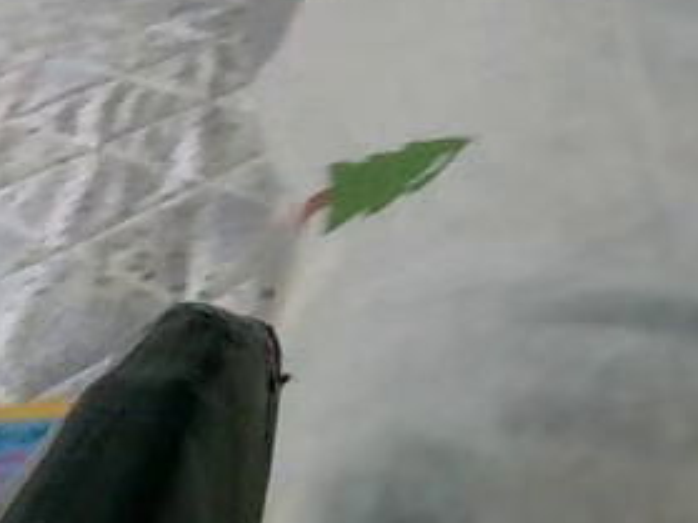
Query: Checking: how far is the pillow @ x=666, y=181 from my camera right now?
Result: 9.9 inches.
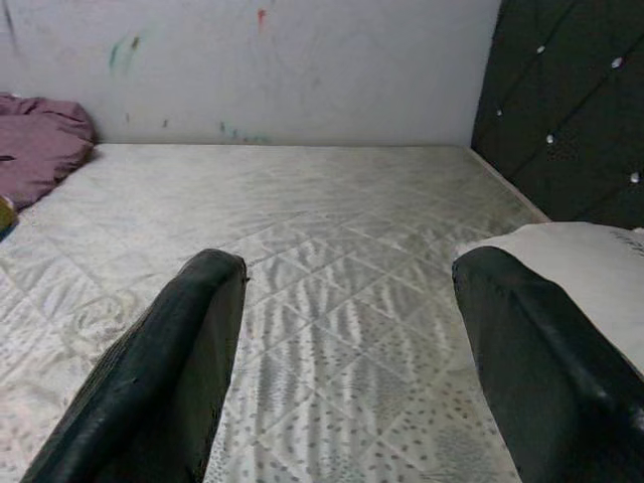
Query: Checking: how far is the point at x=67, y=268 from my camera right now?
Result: 28.9 inches.
